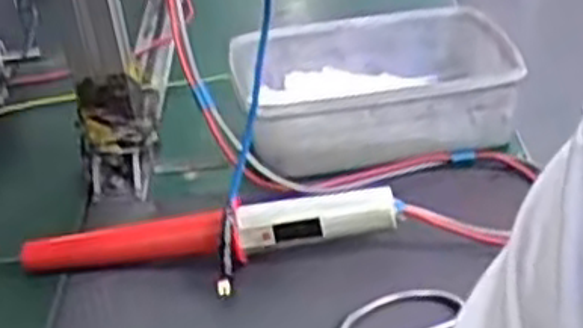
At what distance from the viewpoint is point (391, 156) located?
0.75m

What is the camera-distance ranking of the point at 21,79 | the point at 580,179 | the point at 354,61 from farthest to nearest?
the point at 21,79
the point at 354,61
the point at 580,179

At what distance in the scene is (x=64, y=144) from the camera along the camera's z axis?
86.1 centimetres

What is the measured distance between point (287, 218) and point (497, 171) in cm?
18.6

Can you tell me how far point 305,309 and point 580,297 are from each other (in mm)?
433

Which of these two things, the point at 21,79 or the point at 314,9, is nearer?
the point at 21,79

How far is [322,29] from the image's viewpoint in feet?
2.77

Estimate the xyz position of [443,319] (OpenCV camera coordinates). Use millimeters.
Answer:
(92, 94, 585)

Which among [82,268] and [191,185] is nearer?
[82,268]

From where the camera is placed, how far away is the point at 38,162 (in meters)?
0.85

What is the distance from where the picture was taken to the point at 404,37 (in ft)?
2.76

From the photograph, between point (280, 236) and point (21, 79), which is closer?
point (280, 236)

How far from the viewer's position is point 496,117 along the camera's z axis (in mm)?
749

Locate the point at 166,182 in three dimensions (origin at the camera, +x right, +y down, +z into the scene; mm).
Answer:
(-97, 15, 787)

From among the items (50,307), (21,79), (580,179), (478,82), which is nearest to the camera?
(580,179)

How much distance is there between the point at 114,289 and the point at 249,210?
0.10m

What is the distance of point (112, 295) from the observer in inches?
25.60

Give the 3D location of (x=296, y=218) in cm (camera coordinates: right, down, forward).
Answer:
(0.4, 3.6, 65.2)

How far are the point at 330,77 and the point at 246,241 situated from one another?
23.7 centimetres

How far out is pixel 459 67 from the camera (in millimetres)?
851

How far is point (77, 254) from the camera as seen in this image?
676 millimetres

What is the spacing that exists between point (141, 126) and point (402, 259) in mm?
250

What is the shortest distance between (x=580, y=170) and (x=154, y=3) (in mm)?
898
